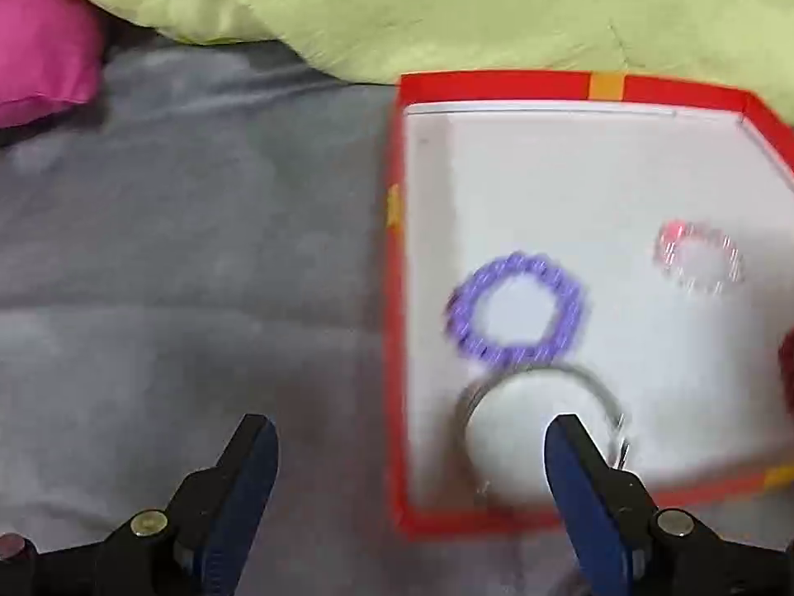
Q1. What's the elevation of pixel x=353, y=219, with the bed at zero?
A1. It's 0.000m up.

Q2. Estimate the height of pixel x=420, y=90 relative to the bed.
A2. Its height is 0.018m.

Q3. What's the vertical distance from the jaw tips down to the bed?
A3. I'd estimate 0.055m.

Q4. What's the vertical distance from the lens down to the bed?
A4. It's 0.178m up.

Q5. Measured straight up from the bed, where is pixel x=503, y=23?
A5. Its height is 0.045m.

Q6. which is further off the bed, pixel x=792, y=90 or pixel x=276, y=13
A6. Pixel x=276, y=13 is higher.

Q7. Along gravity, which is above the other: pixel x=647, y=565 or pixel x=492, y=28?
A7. Pixel x=647, y=565 is higher.

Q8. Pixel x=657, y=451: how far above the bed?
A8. Its height is 0.000m.

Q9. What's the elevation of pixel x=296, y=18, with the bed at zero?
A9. Its height is 0.064m.

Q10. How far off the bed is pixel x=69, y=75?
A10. Its height is 0.062m.

